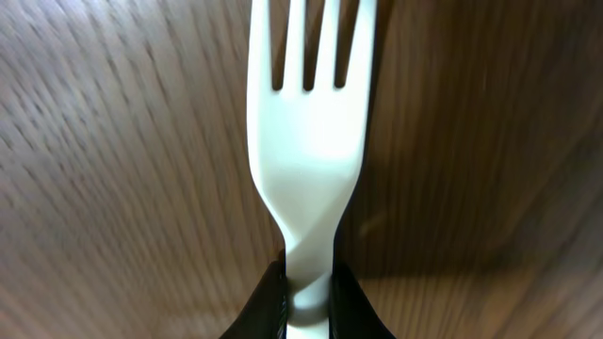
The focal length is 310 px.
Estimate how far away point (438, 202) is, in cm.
8.2
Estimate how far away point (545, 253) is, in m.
0.094
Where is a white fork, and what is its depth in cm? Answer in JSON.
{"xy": [306, 125], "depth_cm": 6.7}
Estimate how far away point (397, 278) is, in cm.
10.1
